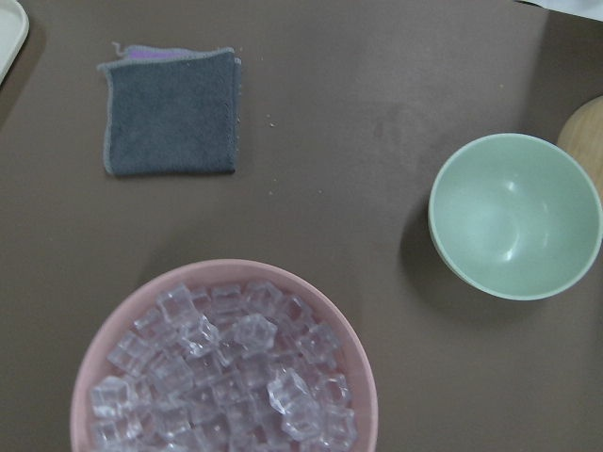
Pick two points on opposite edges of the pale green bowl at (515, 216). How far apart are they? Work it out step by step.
True size ≈ 13.3 cm
Opposite edges: (515, 134), (515, 298)
Size in pixels = 298 − 134 = 164 px
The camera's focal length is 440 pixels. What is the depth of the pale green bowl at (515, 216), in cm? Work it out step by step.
Depth = focal length × true size / size in pixels = 440 × 13.3 / 164 = 35.7 cm
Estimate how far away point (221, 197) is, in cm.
41.0
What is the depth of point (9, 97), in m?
0.43
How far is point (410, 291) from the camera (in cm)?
38.8
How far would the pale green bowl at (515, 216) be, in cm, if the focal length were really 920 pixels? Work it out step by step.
Depth = focal length × true size / size in pixels = 920 × 13.3 / 164 = 74.6 cm
